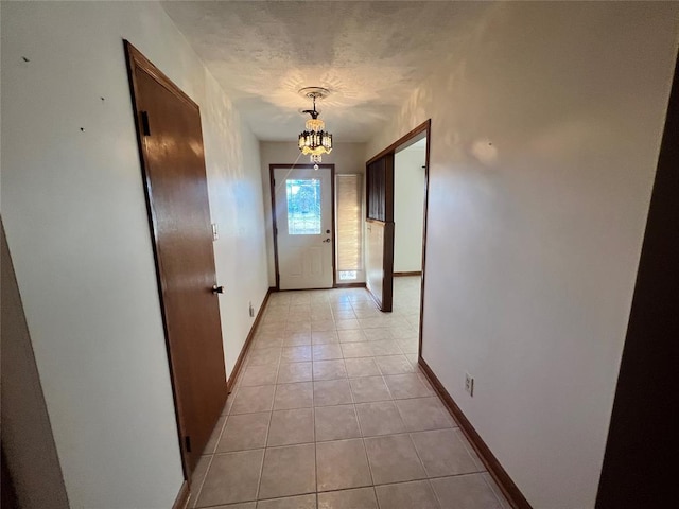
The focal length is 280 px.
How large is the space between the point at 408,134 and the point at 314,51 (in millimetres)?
1098

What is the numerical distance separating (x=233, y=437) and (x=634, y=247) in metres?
2.09

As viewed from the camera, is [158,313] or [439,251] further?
[439,251]

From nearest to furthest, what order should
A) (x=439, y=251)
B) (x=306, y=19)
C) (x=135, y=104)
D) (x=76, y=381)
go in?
(x=76, y=381) < (x=135, y=104) < (x=306, y=19) < (x=439, y=251)

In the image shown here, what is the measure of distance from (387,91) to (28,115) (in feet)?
7.38

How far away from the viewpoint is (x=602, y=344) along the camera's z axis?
90 centimetres

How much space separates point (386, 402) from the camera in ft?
6.63

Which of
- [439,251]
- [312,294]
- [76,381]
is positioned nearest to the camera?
[76,381]

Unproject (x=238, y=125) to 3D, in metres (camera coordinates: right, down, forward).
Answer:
(-0.99, -1.26, 2.77)

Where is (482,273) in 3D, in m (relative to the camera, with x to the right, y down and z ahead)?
(0.77, 0.10, 1.52)

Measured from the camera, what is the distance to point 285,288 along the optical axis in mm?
4621

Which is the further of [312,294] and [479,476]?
[312,294]

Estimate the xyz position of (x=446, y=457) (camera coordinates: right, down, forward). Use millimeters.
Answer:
(598, 1139, 1581)

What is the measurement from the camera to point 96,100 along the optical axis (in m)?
0.87

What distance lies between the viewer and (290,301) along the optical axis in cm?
414

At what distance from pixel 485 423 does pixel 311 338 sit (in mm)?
1807

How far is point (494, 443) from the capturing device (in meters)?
1.47

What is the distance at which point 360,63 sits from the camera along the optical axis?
1.83m

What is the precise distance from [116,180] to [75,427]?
0.74 meters

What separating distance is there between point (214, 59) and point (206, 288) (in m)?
1.43

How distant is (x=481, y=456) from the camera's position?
1.56m

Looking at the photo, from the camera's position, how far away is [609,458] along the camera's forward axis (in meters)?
0.81
